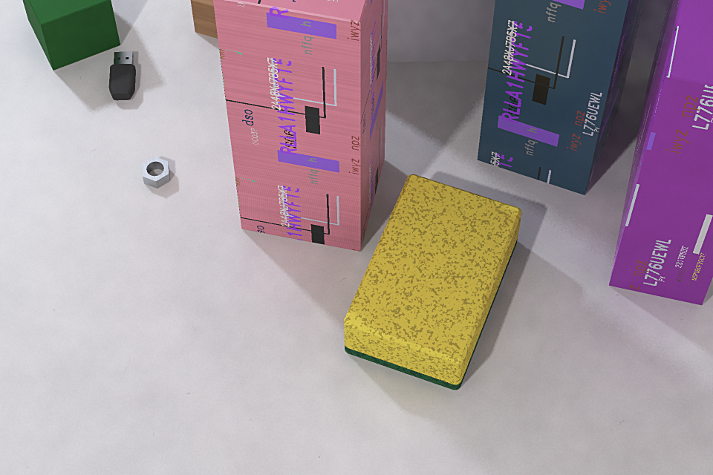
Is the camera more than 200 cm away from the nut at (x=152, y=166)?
no
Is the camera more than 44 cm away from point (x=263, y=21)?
yes
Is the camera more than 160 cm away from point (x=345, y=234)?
no
